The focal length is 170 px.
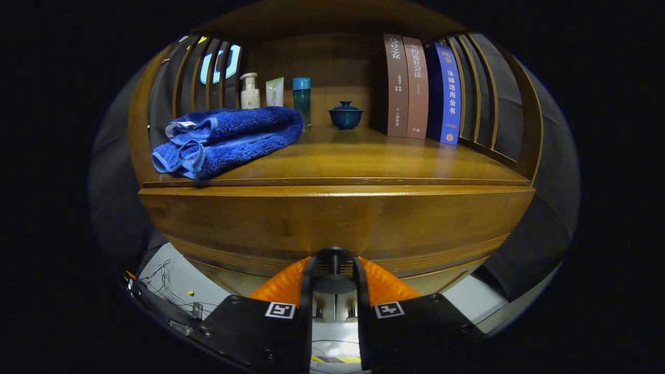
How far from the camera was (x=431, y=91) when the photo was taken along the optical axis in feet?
0.749

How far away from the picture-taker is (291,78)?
33.4 cm

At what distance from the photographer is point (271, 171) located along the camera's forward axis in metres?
0.125

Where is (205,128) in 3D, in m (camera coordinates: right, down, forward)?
(-0.138, -0.080, 0.127)

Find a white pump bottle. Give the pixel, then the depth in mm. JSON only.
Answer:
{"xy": [250, 92], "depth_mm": 266}

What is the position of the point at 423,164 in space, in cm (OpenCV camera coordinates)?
(7.7, -3.0, 13.5)

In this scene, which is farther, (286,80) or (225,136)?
(286,80)

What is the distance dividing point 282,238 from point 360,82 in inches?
17.27

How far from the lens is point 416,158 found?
0.501 feet

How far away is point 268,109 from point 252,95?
18.5 centimetres

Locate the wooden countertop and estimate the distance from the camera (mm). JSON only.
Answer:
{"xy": [363, 156], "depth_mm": 155}

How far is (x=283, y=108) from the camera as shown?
19.4 centimetres

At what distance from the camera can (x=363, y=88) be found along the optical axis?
35.0 centimetres

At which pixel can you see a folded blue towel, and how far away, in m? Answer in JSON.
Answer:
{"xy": [228, 138], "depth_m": 0.135}

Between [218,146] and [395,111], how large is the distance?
26.8 cm

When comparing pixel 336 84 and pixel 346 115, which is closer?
pixel 346 115

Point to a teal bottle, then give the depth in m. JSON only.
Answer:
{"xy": [302, 99], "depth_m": 0.294}

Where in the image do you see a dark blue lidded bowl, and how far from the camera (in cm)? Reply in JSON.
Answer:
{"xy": [345, 115], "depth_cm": 28.6}

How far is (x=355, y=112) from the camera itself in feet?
0.926

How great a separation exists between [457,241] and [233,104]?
529 millimetres

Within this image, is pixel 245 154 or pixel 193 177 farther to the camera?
pixel 245 154

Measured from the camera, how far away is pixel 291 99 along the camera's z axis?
1.202 feet

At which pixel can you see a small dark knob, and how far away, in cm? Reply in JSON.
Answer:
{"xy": [333, 255], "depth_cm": 12.3}
